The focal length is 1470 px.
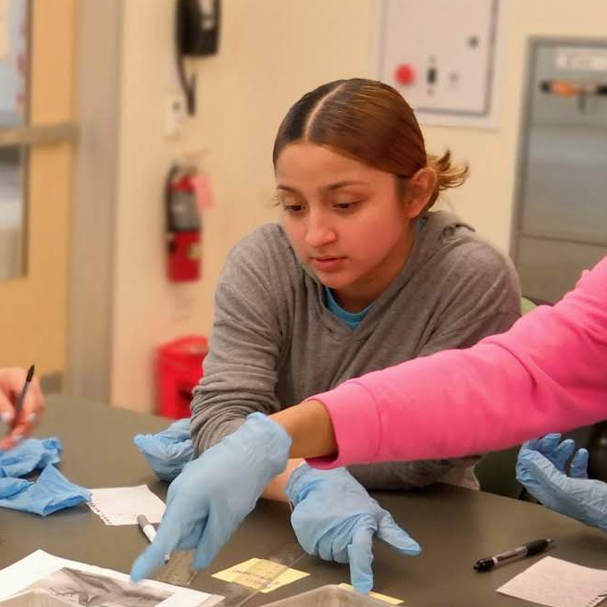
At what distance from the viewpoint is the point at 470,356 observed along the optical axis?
5.83 feet

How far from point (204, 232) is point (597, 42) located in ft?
4.43

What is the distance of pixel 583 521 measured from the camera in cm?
186

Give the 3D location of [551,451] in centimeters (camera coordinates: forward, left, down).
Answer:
(207, -35, 21)

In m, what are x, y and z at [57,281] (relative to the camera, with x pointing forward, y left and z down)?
(4.39, 0.74, -0.06)

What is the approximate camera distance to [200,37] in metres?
4.34

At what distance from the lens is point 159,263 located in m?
4.47

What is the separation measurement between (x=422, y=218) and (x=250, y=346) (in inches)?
12.5

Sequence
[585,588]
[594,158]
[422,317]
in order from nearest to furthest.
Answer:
1. [585,588]
2. [422,317]
3. [594,158]

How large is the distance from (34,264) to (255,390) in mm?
2411

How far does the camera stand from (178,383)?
14.6ft

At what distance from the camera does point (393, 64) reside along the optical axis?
4215 millimetres

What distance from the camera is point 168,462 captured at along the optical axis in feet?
6.39

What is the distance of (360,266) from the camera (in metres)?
2.02

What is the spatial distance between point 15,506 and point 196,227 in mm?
2685

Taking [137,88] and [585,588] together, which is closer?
[585,588]

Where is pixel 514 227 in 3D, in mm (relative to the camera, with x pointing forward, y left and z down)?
(4061, -572, -205)

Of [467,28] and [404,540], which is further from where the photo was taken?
[467,28]

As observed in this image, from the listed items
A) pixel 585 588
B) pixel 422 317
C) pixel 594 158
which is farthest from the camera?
pixel 594 158

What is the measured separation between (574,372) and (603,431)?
0.52m

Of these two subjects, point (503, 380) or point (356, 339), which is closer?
point (503, 380)

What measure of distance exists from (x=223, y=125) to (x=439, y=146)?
721 millimetres

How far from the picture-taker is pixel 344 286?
2.06m
